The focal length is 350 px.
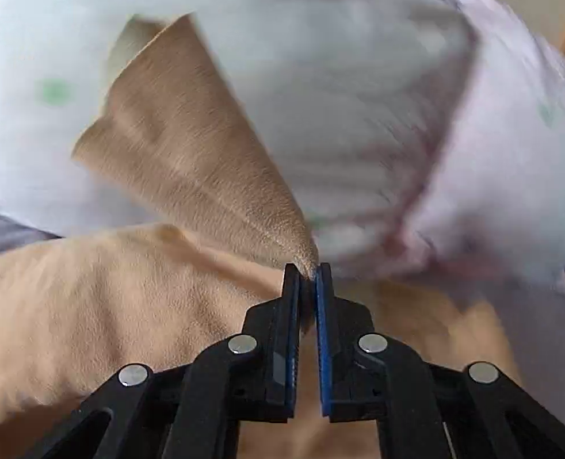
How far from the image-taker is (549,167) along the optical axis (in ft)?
1.180

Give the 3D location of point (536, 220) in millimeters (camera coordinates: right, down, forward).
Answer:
(352, -3, 404)

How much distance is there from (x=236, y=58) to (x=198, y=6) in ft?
0.165

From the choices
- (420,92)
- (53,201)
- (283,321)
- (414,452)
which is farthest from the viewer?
(420,92)

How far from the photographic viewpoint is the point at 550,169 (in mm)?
361

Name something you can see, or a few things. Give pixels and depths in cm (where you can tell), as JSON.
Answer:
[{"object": "blurred floral white pillows", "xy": [339, 70], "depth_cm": 26.3}, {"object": "peach fleece garment", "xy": [79, 329]}]

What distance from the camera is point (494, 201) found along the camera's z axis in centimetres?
38.5

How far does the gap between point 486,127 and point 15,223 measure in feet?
1.682

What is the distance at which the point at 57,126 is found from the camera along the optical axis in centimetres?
22.7

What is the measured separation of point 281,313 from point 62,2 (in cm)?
27.4

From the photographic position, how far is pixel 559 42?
399 millimetres

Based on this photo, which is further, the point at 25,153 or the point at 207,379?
the point at 25,153

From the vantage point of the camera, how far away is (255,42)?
23.4cm

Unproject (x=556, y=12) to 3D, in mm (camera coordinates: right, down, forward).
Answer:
(442, -339, 363)

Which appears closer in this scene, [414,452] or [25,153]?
[414,452]

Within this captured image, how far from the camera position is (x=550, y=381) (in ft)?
1.052

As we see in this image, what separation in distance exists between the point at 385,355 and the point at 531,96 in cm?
42.7

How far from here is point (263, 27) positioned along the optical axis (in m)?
0.231
